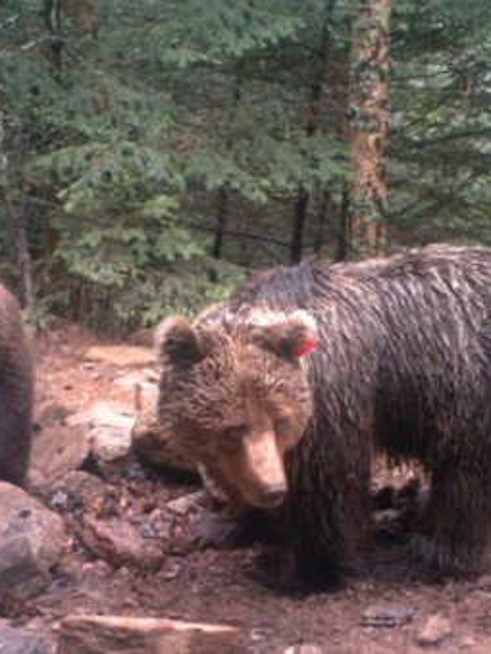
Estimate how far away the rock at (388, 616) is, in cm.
407.8
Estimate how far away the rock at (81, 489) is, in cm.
503.9
